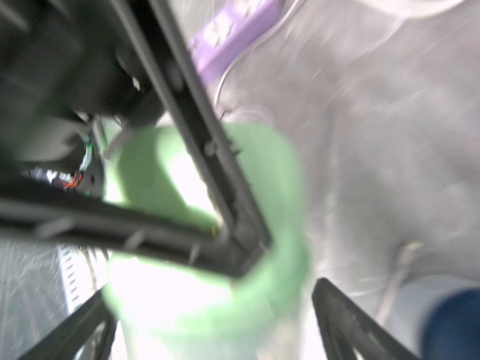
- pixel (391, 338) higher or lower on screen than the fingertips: lower
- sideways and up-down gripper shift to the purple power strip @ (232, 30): 2.2 centimetres right / 12.7 centimetres up
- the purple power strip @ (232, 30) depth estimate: 26.0 centimetres
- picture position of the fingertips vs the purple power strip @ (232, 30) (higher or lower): lower
